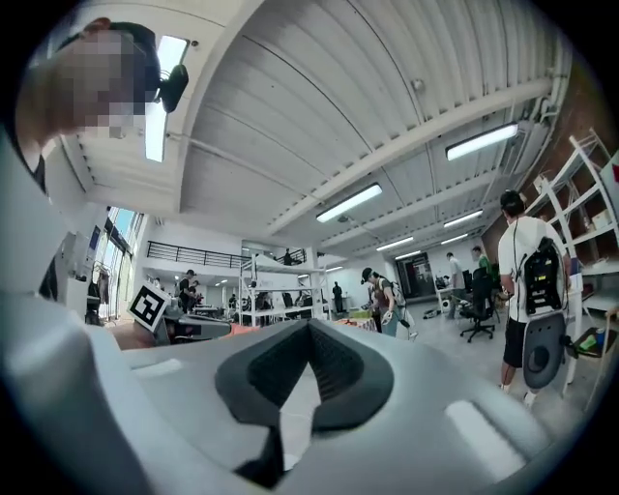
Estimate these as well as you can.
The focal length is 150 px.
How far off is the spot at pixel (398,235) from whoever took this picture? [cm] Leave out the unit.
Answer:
458.8
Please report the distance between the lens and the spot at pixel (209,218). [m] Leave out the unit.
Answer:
2.394
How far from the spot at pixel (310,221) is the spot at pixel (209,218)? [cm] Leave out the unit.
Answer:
216.0
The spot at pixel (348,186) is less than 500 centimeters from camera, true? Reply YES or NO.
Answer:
YES
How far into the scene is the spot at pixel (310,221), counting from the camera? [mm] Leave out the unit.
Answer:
3404
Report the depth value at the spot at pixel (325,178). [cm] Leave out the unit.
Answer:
212.1
